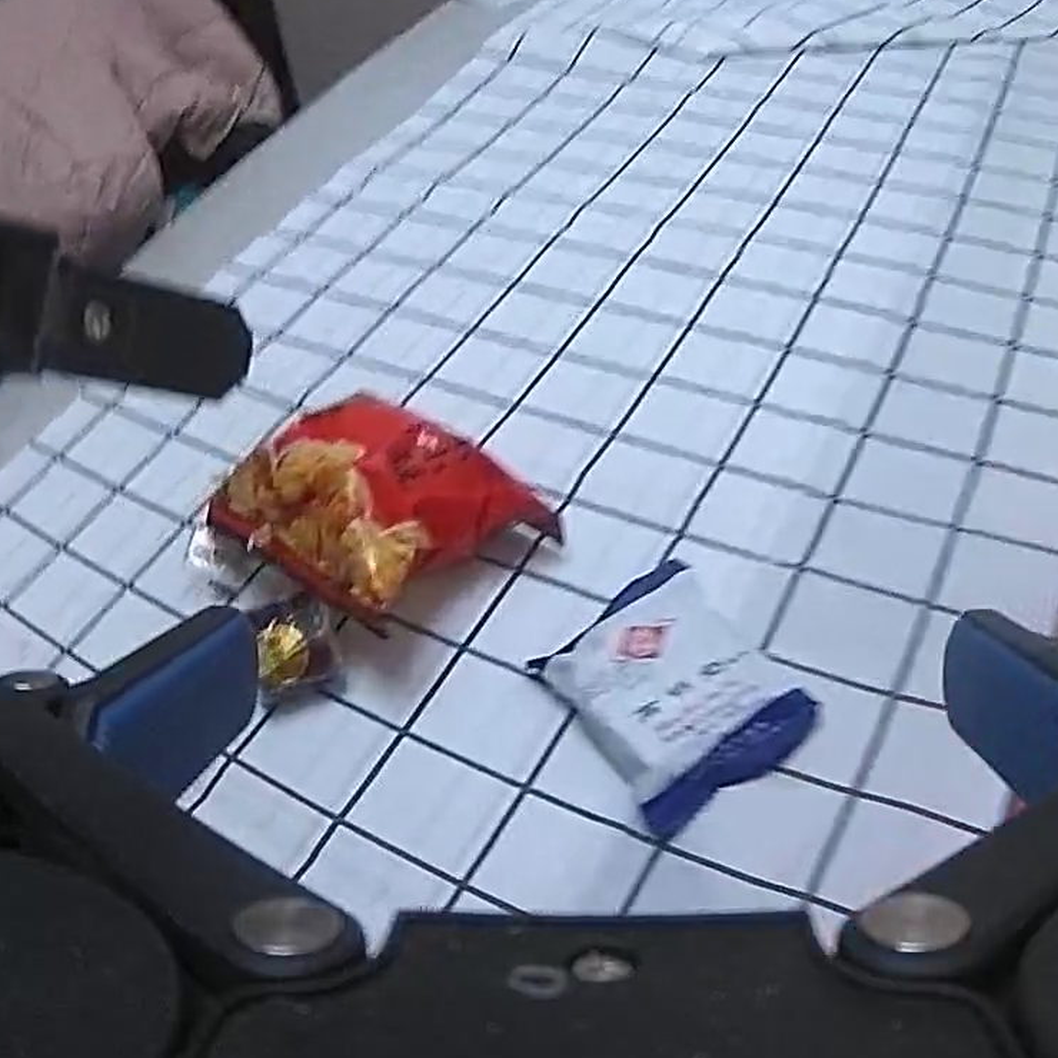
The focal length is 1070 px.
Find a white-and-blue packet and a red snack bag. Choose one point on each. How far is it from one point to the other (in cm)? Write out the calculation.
White-and-blue packet: at (685, 699), depth ≈ 31.5 cm
Red snack bag: at (372, 505), depth ≈ 33.6 cm
Offset across the image ≈ 11.5 cm
Depth offset = 33.6 − 31.5 = 2.1 cm
Distance = √(offset across the image² + depth offset²) = √(11.5² + 2.1²) = 11.7 cm
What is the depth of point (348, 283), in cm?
53.7
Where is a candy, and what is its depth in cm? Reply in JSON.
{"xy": [290, 649], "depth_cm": 33.3}
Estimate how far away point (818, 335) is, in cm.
46.8
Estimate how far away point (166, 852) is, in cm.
6.3
